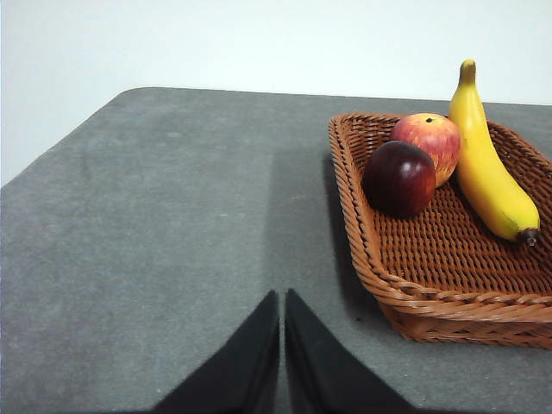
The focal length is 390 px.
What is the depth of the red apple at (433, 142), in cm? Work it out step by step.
Real span ≈ 6.6 cm
Opposite edges: (409, 116), (456, 166)
Span in pixels = √((456 - 409)² + (166 - 116)²) = 69 px
Depth = focal length · real span / span in pixels = 390 · 6.6 / 69 = 37.3 cm
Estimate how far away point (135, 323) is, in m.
0.255
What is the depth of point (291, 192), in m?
0.403
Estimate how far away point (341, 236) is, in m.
0.343
